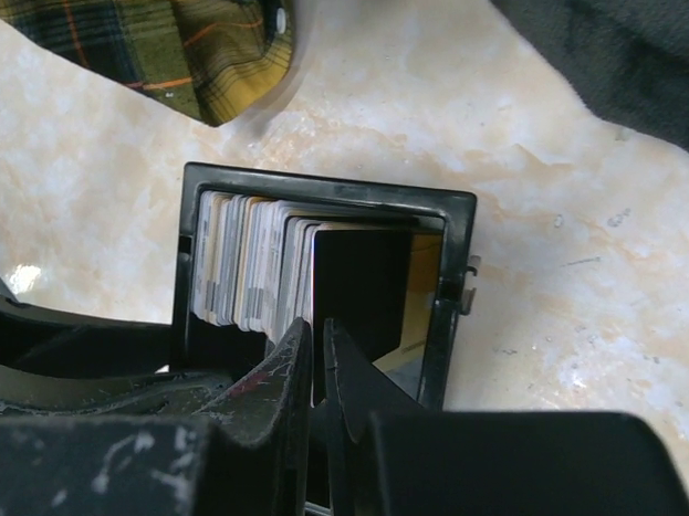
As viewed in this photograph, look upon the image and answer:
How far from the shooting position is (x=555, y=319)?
0.234 m

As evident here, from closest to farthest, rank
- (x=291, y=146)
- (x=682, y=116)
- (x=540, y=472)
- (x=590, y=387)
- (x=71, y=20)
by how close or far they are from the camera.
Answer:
1. (x=540, y=472)
2. (x=682, y=116)
3. (x=71, y=20)
4. (x=590, y=387)
5. (x=291, y=146)

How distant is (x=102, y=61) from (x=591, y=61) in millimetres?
214

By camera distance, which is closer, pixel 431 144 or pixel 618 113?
pixel 618 113

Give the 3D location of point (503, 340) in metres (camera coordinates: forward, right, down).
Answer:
(0.242, 0.080, 0.042)

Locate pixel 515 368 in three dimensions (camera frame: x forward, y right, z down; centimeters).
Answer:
(24.2, 8.6, 5.6)

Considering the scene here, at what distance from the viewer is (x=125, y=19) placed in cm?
21.6

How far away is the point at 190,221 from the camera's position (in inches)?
7.87

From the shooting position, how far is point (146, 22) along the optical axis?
0.713 ft

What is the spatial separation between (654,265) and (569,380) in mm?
66

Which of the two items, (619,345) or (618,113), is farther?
(619,345)

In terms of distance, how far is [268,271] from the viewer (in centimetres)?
19.2

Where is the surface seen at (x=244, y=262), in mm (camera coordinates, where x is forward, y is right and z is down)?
(194, -41, 2)

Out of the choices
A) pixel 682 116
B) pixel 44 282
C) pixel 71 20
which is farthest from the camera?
pixel 44 282

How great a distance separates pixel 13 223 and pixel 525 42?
349 mm

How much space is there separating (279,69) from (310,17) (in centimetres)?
3.3

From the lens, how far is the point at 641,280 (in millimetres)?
221

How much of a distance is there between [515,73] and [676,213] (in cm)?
9.6

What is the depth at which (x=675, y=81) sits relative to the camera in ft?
0.566

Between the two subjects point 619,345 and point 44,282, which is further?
point 44,282

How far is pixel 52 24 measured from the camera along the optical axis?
0.681 feet

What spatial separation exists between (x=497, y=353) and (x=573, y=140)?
10.9 cm

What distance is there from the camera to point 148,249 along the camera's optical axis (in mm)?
302
